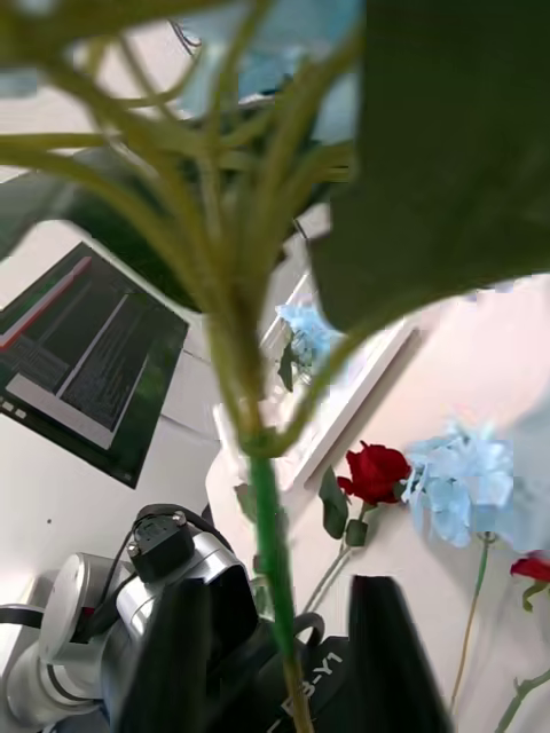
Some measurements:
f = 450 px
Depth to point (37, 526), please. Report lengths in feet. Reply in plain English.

Point (37, 526) sits about 6.3ft away.

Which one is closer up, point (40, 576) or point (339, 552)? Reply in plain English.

Pretty sure it's point (339, 552).

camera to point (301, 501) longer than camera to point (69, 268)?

nope

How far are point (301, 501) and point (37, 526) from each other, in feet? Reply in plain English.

That's roughly 5.5ft.

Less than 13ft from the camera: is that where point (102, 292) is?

yep

